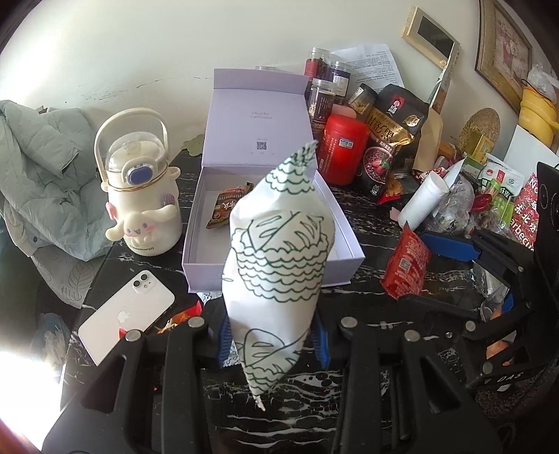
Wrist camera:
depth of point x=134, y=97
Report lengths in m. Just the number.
0.528
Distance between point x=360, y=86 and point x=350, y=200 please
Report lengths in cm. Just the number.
32.3
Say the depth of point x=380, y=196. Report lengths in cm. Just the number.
45.5
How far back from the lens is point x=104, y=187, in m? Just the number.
0.209
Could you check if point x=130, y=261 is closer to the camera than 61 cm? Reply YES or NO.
YES.
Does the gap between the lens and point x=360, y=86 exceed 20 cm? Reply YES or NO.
YES.
